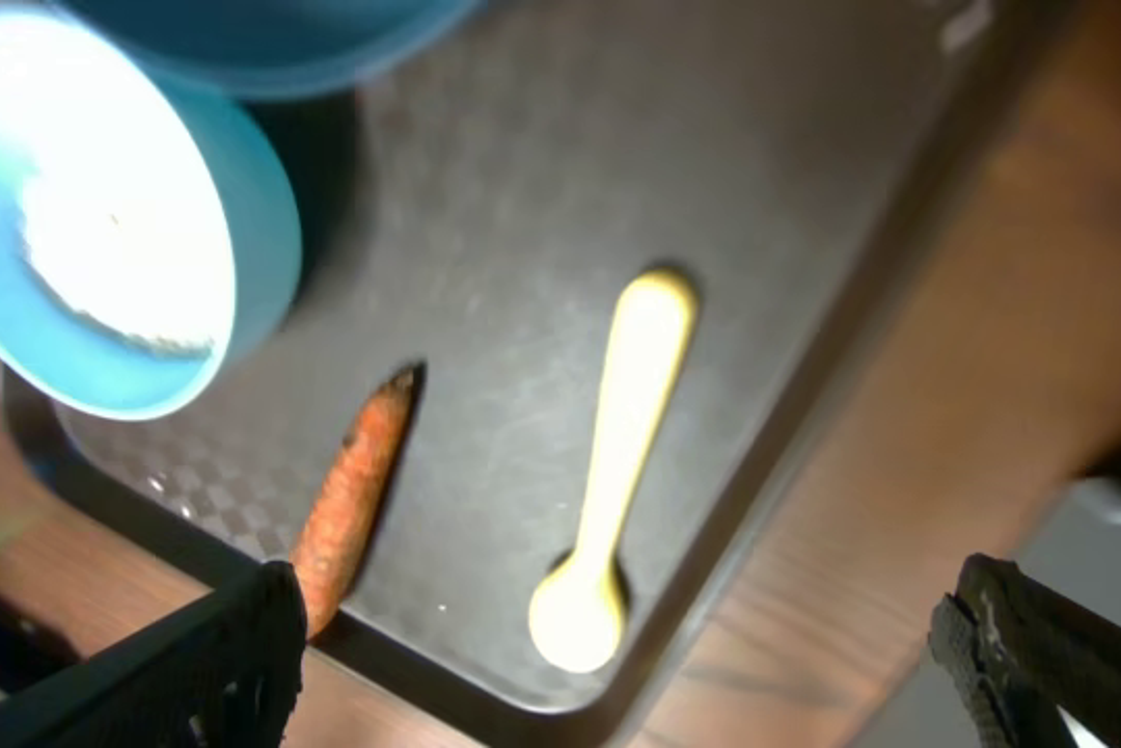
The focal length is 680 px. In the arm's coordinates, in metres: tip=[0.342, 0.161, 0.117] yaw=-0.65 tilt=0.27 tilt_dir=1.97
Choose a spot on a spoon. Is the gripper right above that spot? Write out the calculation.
Spoon: pixel (619, 449)
Where the gripper would land: (709, 373)
Gap right in the picture ≈ -0.027 m
Gap up in the picture ≈ -0.028 m
Picture right, in the arm's axes = (cos(yaw), sin(yaw)) = (cos(-0.65), sin(-0.65)) = (0.796, -0.605)
Picture up, in the arm's axes = (-sin(yaw), cos(yaw)) = (0.605, 0.796)
Move = gap right · picture right + gap up · picture up = -0.027 · (0.796, -0.605) + (-0.028) · (0.605, 0.796) = (-0.038, -0.006) m
New position = tip + move = (0.342, 0.161) + (-0.038, -0.006) = (0.304, 0.155) m
Distance to move = √((-0.038)² + (-0.006)²) = 0.038 m
Lined up (within 0.02 m)? 0.038 ≥ 0.02, so no
